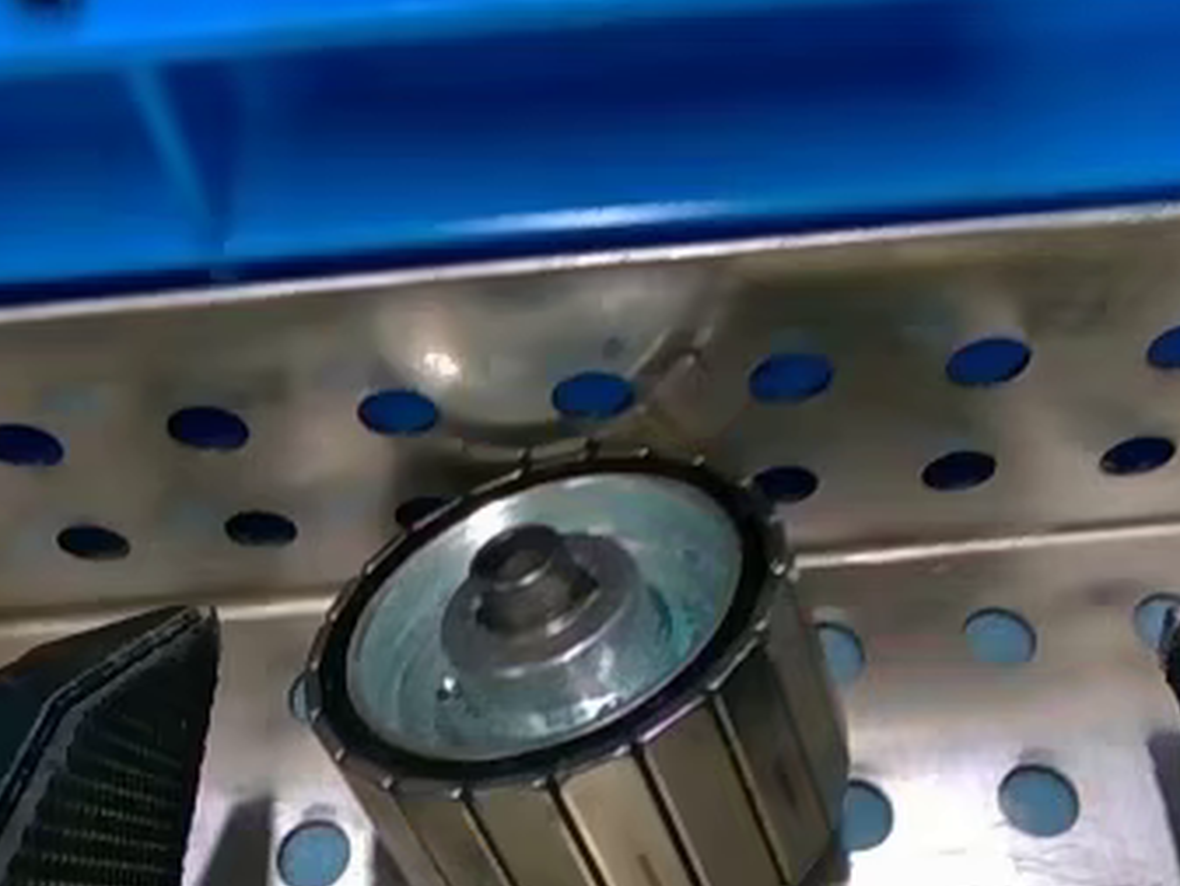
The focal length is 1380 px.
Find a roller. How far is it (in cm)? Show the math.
Position in the image: (575, 744)
Opposite edges: (384, 845), (801, 601)
Apparent span = sqrt((801 - 384)^2 + (845 - 601)^2) = 483 px
True span: about 3.2 cm
Distance from the camera = focal length * true span / apparent span = 1380 * 3.2 / 483 = 9.1 cm
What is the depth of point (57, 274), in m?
0.10
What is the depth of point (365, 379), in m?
0.10
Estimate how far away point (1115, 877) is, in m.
0.10
